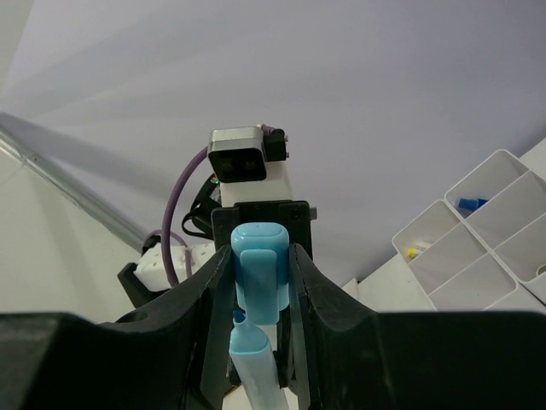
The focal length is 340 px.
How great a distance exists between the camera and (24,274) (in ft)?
3.381

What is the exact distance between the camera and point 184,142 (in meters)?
0.738

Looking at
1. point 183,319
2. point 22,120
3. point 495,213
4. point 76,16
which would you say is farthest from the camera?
point 22,120

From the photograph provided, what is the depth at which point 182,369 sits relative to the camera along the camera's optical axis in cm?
6.2

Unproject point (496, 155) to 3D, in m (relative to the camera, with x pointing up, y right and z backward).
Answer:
(0.069, 0.293, -0.439)

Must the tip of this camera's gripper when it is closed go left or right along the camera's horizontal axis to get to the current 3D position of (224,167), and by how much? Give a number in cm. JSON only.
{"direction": "left", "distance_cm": 3.3}

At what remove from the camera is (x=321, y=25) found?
59.3 cm

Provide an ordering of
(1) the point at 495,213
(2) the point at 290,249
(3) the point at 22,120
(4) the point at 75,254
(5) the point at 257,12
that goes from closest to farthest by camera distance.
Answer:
(2) the point at 290,249, (1) the point at 495,213, (5) the point at 257,12, (3) the point at 22,120, (4) the point at 75,254

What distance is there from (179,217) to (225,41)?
412 mm

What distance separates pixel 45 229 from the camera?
0.936 m

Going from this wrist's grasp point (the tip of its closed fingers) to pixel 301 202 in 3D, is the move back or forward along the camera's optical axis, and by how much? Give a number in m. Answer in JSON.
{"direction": "forward", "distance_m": 0.106}

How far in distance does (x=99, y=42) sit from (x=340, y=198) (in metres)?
0.592

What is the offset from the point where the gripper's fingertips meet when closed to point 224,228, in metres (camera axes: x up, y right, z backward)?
(0.003, -0.033, -0.107)

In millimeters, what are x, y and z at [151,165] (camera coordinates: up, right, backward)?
(98, -285, -778)

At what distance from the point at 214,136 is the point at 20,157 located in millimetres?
796

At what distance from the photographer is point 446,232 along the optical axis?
49.3cm

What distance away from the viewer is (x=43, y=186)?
2.857 ft

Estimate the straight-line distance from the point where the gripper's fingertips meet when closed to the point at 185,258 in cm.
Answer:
34.5

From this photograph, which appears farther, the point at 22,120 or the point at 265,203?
the point at 22,120

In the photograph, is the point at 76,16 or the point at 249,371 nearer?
the point at 249,371

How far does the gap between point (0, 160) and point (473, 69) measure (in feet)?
3.569

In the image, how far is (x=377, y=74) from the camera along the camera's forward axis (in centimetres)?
61.1

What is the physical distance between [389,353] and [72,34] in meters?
0.856

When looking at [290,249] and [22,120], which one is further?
[22,120]

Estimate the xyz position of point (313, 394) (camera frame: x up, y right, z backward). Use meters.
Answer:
(-0.038, 0.008, -0.068)

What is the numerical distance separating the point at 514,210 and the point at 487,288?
0.103 m

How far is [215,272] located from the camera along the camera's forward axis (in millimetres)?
108
